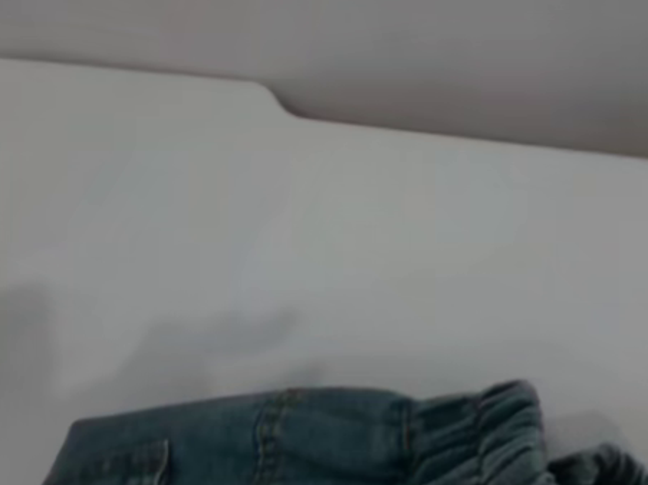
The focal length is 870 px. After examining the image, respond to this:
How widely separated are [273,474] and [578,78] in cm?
21.4

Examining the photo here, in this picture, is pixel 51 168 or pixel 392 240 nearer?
pixel 392 240

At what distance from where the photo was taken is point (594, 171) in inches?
14.39

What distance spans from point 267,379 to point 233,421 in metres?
0.063

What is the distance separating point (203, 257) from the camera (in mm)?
432

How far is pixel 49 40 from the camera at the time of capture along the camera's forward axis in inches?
23.98

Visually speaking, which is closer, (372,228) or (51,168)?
(372,228)

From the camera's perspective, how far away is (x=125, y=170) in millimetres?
514

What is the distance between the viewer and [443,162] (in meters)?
0.408

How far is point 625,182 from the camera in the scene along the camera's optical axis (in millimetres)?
354

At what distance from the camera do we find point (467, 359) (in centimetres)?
32.8

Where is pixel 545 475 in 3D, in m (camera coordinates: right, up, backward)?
(0.056, -0.059, -0.220)

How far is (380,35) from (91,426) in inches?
8.77

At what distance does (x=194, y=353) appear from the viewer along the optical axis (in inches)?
15.35

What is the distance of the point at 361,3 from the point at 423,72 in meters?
0.046

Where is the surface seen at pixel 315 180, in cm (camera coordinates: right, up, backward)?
(-0.4, 3.2, -43.8)

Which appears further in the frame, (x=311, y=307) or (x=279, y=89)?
(x=279, y=89)

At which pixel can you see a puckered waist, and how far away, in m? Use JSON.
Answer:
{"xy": [487, 469], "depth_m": 0.231}
